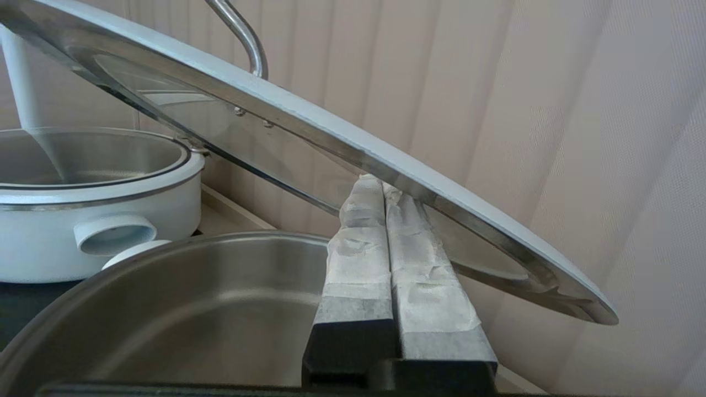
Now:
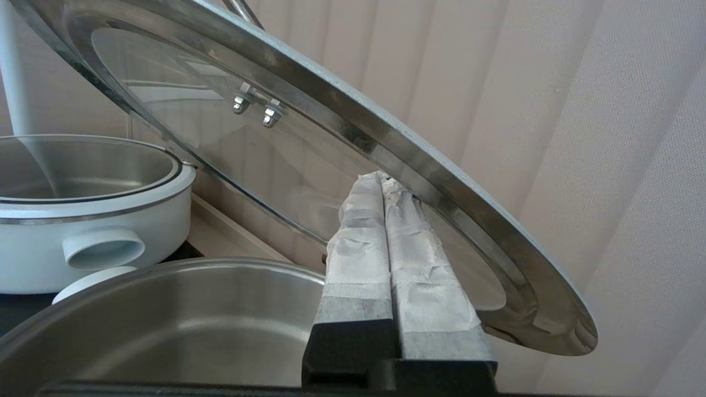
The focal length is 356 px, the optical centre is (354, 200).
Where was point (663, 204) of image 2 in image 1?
out of view
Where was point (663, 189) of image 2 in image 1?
out of view
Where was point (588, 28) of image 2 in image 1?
out of view
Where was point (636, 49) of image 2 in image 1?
out of view
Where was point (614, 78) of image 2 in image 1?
out of view
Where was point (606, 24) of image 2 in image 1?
out of view
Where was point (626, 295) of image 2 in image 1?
out of view
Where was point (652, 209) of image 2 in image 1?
out of view
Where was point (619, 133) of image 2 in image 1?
out of view
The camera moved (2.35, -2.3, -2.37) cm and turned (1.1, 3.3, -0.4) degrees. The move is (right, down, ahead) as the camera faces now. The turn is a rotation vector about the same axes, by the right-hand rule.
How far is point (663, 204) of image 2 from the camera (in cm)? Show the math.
In image 1: out of view, so can't triangulate
Depth: about 26.0 cm
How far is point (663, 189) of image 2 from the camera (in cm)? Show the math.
In image 1: out of view, so can't triangulate
Depth: about 25.8 cm
